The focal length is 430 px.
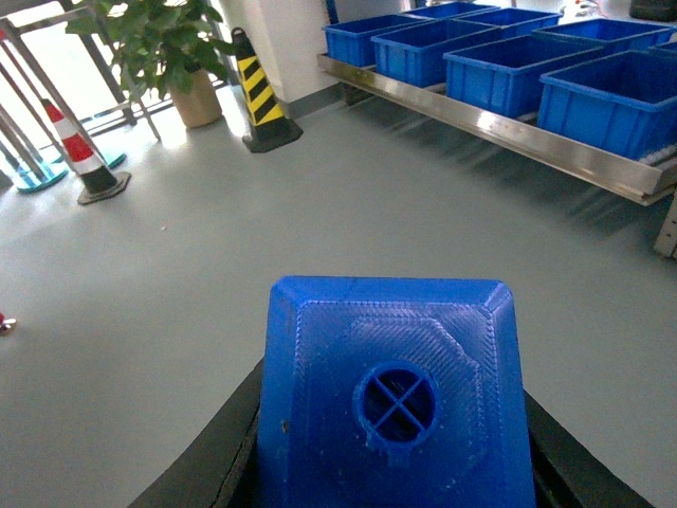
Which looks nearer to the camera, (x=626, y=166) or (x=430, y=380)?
(x=430, y=380)

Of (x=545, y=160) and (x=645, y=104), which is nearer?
(x=645, y=104)

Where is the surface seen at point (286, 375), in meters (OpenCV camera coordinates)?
(-0.010, 0.018, 0.070)

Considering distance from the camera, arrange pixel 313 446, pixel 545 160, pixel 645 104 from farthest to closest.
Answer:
pixel 545 160 → pixel 645 104 → pixel 313 446

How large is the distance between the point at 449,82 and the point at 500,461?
1850mm

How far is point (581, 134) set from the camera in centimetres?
129.6

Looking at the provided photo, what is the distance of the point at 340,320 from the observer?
0.232 feet

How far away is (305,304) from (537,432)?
1.72 inches

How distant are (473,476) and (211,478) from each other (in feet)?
0.129

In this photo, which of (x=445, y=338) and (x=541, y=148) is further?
(x=541, y=148)

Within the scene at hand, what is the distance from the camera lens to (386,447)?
0.064 m

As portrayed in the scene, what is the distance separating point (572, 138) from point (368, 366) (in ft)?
4.898

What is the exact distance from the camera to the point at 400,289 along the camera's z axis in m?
0.072

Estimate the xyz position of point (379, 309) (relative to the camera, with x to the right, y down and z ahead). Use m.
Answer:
(0.005, 0.008, 0.070)

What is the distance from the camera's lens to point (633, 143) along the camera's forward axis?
116.9cm

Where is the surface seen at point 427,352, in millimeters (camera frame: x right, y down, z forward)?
(13, 14, 69)

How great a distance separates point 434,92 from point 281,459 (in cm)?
188.2

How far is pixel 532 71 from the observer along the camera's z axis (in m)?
1.433

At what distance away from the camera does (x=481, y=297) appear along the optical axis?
71mm

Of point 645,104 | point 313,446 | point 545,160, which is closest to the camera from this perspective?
point 313,446

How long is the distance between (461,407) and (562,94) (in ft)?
4.890

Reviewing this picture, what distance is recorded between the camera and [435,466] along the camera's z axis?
0.213 ft

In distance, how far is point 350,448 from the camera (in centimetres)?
6.5
